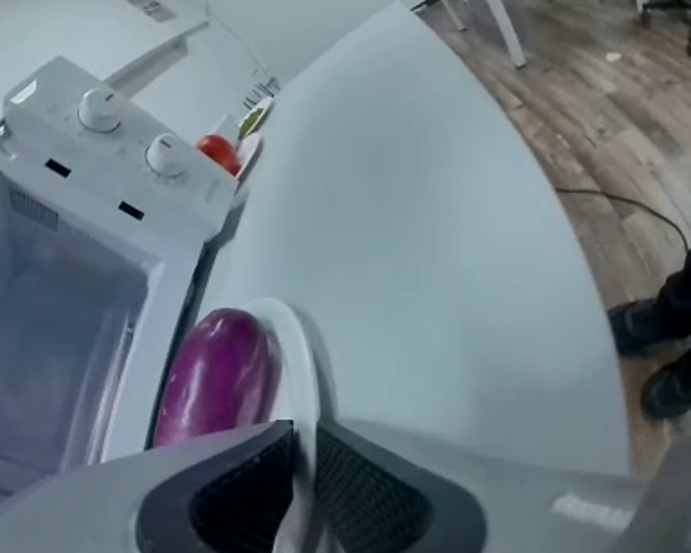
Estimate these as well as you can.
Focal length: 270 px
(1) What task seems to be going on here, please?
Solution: Gripping a plate beside an open microwave
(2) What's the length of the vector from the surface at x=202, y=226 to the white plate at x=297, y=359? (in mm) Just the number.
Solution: 198
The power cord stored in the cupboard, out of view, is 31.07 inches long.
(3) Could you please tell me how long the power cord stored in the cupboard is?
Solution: The power cord stored in the cupboard is 31.07 inches long.
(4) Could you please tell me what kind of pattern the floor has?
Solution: Wood-plank pattern
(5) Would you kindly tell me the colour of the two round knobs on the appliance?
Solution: The two round knobs are white.
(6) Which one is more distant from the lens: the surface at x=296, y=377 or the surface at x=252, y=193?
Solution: surface at x=252, y=193
